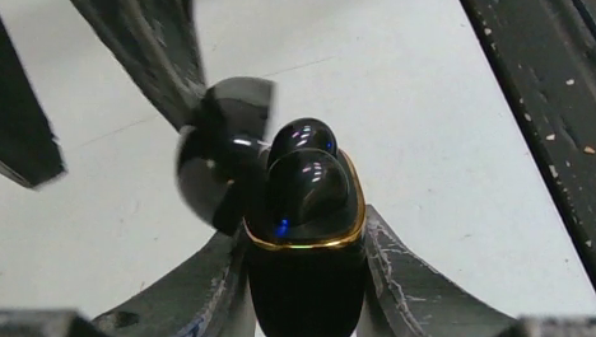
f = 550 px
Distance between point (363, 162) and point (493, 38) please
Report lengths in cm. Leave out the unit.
11.5

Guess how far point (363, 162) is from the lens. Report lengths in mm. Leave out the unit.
332

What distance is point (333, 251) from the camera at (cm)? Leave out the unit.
9.3

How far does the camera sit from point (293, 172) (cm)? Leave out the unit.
9.6

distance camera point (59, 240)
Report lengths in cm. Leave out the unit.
36.7

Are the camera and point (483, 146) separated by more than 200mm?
Yes

